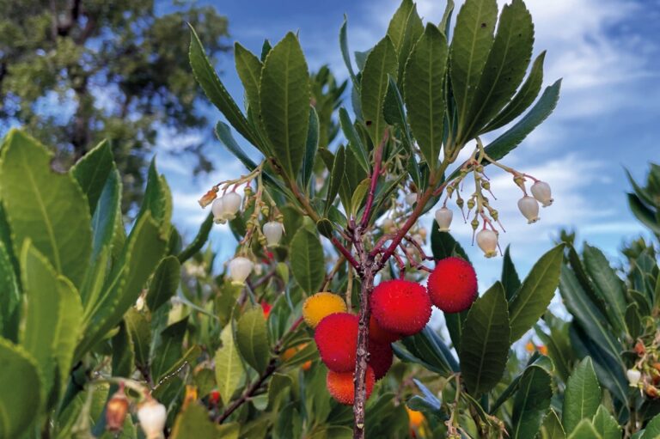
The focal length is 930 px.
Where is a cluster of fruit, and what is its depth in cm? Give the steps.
Position in the image: (383, 321)
Opposite edges: (321, 357), (473, 270)
Size in pixels = √((473 - 321)² + (357 - 270)²) = 175 px
True size ≈ 6.5 cm
Distance from the camera = focal length · true size / size in pixels = 930 · 6.5 / 175 = 34.5 cm
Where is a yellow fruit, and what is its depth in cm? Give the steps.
Position in the image: (321, 307)
Opposite edges: (302, 315), (343, 299)
Size in pixels = √((343 - 302)² + (315 - 299)²) = 44 px
True size ≈ 1.7 cm
Distance from the camera = focal length · true size / size in pixels = 930 · 1.7 / 44 = 35.9 cm
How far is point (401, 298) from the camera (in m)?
0.335
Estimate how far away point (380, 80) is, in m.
0.359
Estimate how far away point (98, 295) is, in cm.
28.1
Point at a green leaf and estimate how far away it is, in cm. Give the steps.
Position in the image: (427, 92)
Opposite edges: (429, 23), (430, 169)
Size in pixels = √((430 - 429)² + (169 - 23)²) = 146 px
True size ≈ 5.2 cm
Distance from the camera = focal length · true size / size in pixels = 930 · 5.2 / 146 = 33.1 cm
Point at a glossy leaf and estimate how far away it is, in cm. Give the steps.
Position in the image: (285, 102)
Opposite edges: (287, 33), (290, 178)
Size in pixels = √((290 - 287)² + (178 - 33)²) = 145 px
True size ≈ 5.1 cm
Distance from the camera = focal length · true size / size in pixels = 930 · 5.1 / 145 = 32.7 cm
